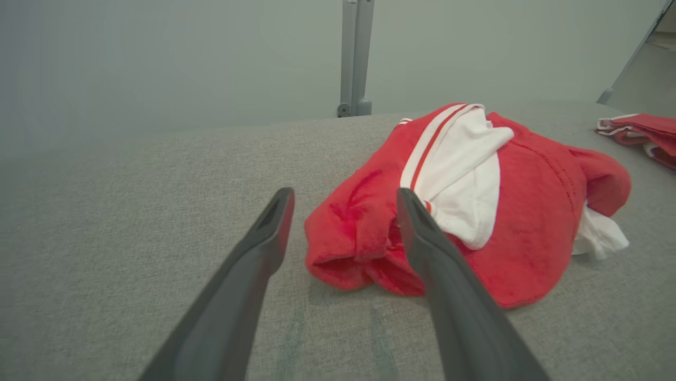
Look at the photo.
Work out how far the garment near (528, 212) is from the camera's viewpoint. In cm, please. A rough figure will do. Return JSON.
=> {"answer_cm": 17}
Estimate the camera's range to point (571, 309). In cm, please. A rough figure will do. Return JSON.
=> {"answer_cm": 17}
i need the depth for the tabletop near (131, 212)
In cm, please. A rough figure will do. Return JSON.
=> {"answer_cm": 22}
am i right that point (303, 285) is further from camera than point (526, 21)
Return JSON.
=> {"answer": false}
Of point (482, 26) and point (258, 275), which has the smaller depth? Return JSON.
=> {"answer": "point (258, 275)"}
